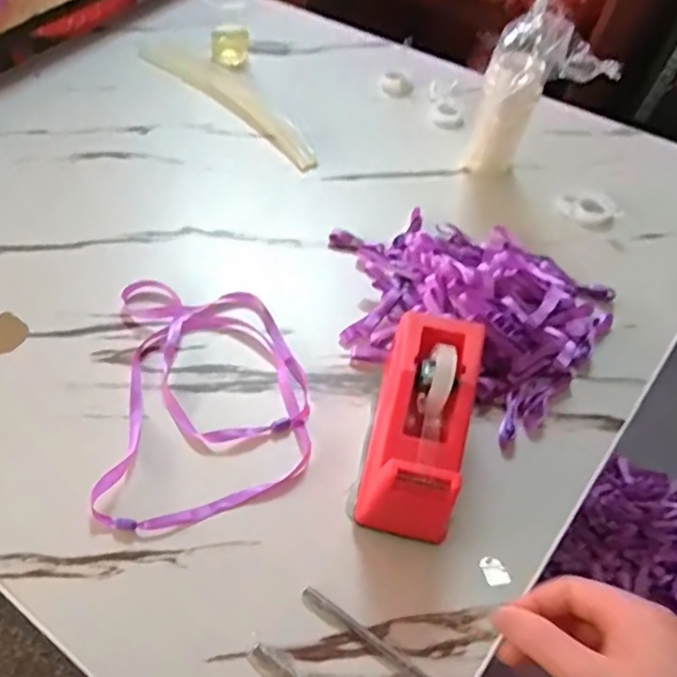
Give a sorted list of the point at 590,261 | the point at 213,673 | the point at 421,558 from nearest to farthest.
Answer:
the point at 213,673, the point at 421,558, the point at 590,261

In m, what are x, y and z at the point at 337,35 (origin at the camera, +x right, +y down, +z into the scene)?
(-0.019, -0.377, 0.871)

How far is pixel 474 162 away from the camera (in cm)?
71.1

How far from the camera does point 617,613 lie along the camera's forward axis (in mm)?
277

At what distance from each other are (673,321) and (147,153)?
1.789 ft

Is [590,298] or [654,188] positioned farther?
[654,188]

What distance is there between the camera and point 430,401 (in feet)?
1.317

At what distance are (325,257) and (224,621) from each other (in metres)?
0.366

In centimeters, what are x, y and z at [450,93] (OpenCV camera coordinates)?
(11.3, -26.6, 78.4)

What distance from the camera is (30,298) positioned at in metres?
0.493

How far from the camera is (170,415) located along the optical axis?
0.426 metres

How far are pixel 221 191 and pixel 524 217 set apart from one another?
32.1 centimetres

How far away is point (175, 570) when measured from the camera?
13.70 inches

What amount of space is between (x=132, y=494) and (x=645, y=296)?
490 millimetres

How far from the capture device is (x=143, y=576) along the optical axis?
1.116 feet

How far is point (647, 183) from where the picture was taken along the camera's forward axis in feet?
2.416

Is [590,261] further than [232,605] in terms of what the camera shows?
Yes

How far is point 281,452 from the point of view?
1.387 ft

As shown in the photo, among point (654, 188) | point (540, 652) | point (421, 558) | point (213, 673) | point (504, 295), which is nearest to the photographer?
point (540, 652)

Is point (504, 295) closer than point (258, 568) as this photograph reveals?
No

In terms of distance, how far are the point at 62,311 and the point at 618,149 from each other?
62.9 centimetres

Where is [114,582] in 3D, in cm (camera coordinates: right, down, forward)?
(-14.6, 15.9, 33.2)

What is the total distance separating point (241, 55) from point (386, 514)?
2.213ft
